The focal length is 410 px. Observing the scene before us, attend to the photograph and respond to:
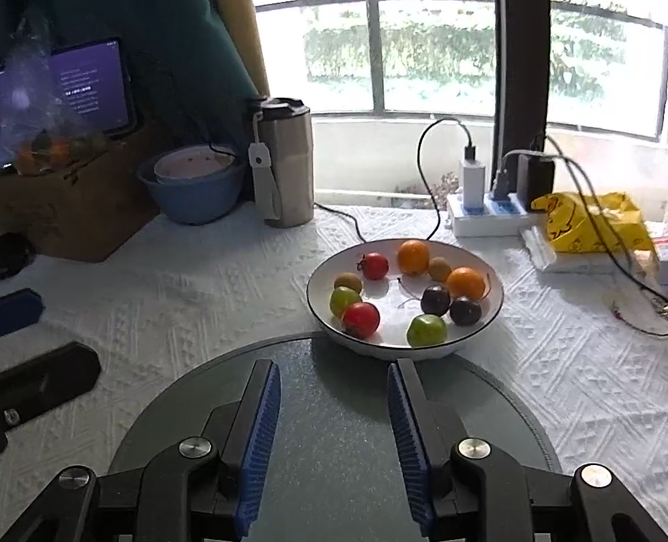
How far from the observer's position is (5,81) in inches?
16.83

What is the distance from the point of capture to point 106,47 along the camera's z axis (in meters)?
0.53

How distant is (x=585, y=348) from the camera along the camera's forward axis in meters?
0.31

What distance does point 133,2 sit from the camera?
1.637 ft

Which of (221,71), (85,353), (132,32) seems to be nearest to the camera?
(85,353)

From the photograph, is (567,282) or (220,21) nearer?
(567,282)

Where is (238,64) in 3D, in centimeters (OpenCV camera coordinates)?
(-12.3, -26.6, 47.5)

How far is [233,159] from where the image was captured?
0.55m

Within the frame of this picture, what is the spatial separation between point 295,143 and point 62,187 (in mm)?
306

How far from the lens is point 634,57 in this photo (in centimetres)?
143.0

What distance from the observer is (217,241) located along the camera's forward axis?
53.3cm

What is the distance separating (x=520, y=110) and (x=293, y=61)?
5.646 ft

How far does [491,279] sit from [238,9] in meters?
0.44

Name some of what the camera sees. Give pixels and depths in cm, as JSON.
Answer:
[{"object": "blue bowl", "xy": [198, 200], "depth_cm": 53.5}, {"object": "white bowl", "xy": [313, 302], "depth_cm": 36.8}, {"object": "cardboard box", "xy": [71, 213], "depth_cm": 45.7}, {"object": "steel tumbler", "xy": [282, 173], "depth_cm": 50.3}, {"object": "power strip", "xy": [493, 217], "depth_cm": 47.9}, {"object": "mat", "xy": [332, 468], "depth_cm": 25.4}]

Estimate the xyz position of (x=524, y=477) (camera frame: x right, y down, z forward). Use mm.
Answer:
(38, 41, 68)

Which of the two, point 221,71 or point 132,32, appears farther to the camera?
point 132,32

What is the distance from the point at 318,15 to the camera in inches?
67.38

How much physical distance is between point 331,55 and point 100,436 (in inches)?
78.06
